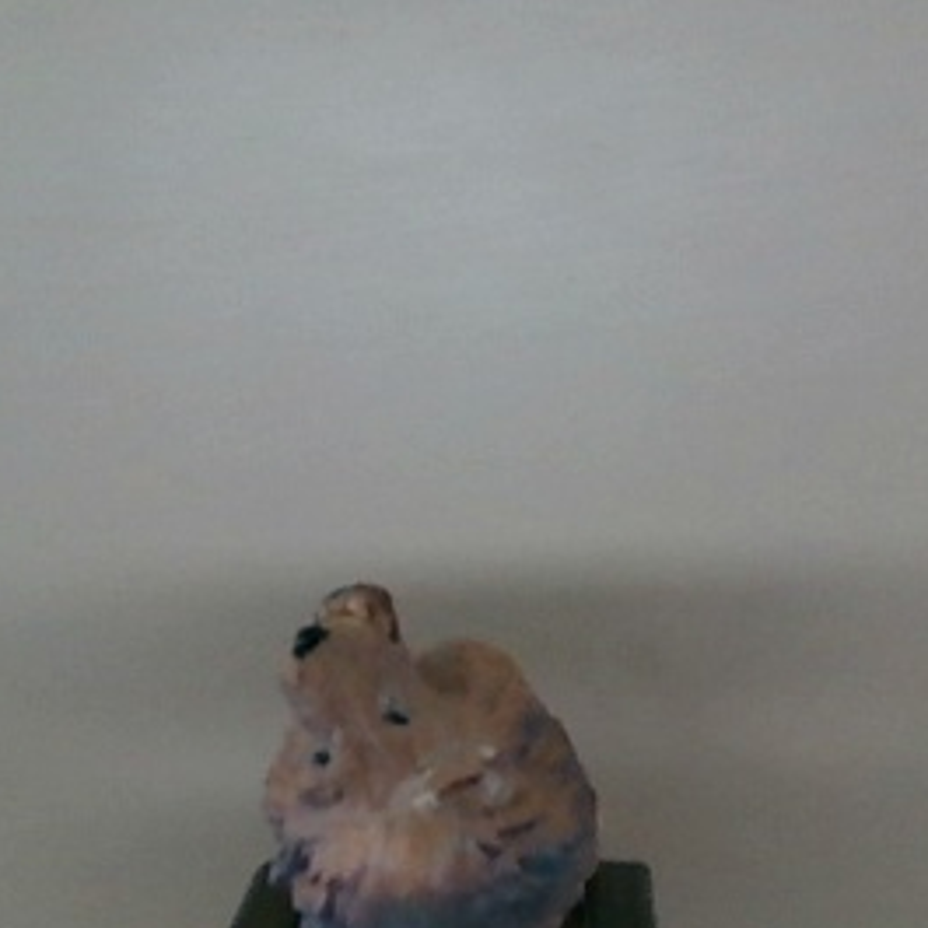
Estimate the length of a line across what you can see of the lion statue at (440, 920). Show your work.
True size ≈ 2.6 cm
Edge pixels: (302, 920), (569, 920)
Size in the image = 569 − 302 = 267 px
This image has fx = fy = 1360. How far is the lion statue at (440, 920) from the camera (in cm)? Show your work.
Depth = focal length × true size ÷ size in the image = 1360 × 2.6 ÷ 267 = 13.2 cm
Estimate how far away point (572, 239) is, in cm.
32.7
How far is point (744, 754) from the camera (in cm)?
33.4
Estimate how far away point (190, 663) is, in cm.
33.0
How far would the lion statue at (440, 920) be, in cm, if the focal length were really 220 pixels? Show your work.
Depth = focal length × true size ÷ size in the image = 220 × 2.6 ÷ 267 = 2.1 cm
